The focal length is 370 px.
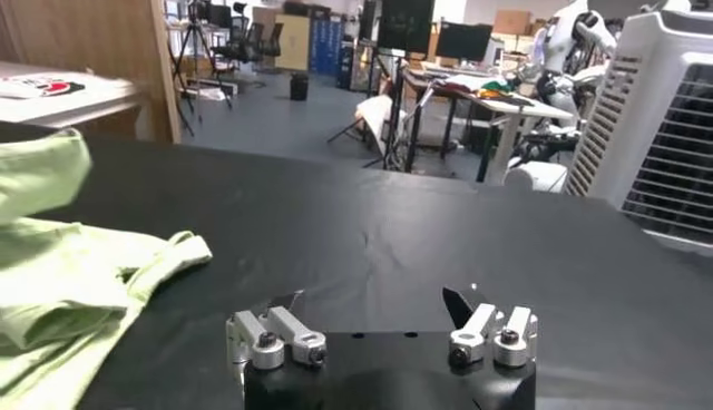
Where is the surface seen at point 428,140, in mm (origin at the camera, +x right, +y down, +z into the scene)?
(704, -709, 3689)

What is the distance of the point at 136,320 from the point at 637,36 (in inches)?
52.59

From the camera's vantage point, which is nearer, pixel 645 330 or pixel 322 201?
pixel 645 330

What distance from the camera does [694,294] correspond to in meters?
0.409

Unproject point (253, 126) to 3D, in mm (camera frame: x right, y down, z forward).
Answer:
(-1052, -853, 3675)

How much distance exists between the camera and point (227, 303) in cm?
32.5

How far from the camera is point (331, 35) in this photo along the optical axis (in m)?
6.708

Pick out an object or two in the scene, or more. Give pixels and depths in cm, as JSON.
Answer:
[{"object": "shirt", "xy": [56, 279], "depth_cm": 29.5}]

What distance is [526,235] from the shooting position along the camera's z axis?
494 millimetres

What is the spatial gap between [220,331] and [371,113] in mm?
3107

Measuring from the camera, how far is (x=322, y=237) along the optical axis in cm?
43.7

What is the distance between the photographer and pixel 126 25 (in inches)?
52.23

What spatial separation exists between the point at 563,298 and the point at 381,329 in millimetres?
204

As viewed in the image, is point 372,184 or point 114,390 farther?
point 372,184

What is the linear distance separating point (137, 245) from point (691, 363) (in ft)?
1.704

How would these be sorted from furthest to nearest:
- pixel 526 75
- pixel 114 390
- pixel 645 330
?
1. pixel 526 75
2. pixel 645 330
3. pixel 114 390

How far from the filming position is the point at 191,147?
2.144ft

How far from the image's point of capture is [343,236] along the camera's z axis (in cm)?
44.4
